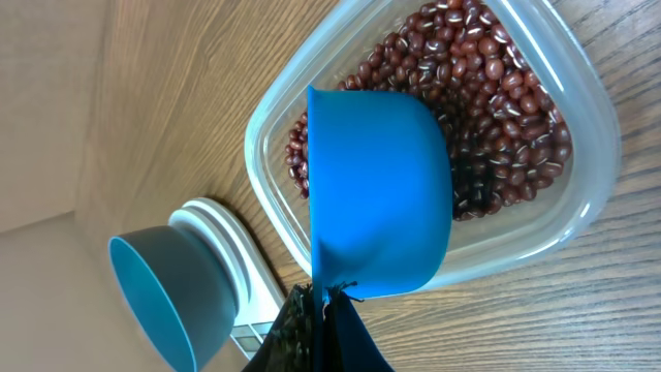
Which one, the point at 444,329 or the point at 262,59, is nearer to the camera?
the point at 444,329

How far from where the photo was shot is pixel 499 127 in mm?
133

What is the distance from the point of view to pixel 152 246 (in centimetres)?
30.9

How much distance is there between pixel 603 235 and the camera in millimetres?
159

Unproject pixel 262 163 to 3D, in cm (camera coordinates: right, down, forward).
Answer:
(-3.8, -1.2, 19.6)

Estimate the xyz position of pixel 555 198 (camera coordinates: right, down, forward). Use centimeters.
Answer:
(8.2, 0.5, 12.0)

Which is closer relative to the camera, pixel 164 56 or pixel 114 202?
pixel 164 56

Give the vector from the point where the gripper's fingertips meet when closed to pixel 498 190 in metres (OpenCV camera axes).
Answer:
(0.071, -0.032, 0.044)

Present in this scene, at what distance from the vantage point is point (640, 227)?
0.488ft

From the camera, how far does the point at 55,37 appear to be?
407 mm

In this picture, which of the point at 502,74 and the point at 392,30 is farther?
the point at 392,30

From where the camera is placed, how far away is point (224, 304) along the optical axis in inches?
12.90

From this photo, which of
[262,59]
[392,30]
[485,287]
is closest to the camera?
[392,30]

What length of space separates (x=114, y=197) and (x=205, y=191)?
367mm

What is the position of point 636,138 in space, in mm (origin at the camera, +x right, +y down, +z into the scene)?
(130, -19, 140)

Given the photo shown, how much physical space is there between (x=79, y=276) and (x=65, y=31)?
756 mm

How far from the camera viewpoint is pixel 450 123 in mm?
146

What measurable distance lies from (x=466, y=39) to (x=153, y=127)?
0.41 meters

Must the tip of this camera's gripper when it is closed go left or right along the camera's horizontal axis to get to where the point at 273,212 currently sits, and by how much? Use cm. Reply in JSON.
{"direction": "left", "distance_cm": 3.2}

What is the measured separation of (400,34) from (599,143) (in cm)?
8.8

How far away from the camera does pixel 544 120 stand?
4.71 inches

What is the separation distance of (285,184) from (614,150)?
15.5 cm

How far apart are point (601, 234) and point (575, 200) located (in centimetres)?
8.6

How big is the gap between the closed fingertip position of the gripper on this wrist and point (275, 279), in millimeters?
283

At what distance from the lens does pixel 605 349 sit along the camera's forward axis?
6.90 inches

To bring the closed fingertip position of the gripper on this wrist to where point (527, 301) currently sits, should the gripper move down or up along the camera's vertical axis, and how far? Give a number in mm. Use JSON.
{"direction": "down", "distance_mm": 33}

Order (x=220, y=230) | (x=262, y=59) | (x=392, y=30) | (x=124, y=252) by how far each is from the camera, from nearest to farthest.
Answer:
(x=392, y=30), (x=262, y=59), (x=220, y=230), (x=124, y=252)
